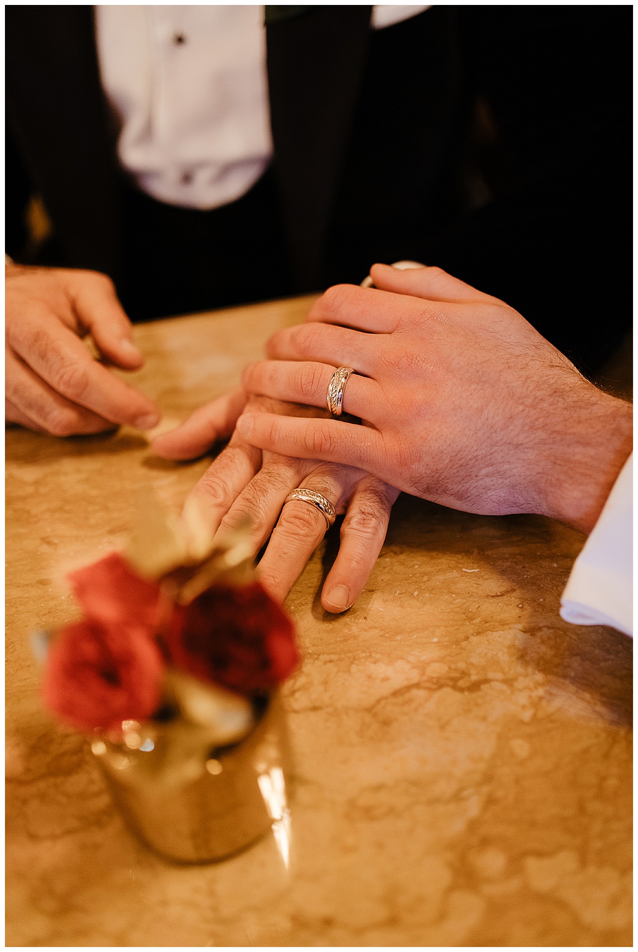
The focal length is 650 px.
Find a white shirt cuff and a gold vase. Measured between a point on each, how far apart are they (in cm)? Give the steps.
White shirt cuff: pixel (605, 565), depth: about 32.5 cm
Gold vase: pixel (200, 785), depth: about 24.5 cm
Gap across the image: about 20.2 cm
Depth gap = 32.5 - 24.5 = 8.0 cm
Total distance = sqrt(gap across the image^2 + depth gap^2) = sqrt(20.2^2 + 8.0^2) = 21.7 cm
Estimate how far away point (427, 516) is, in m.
0.427
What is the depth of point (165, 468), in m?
0.484
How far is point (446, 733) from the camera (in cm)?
31.2
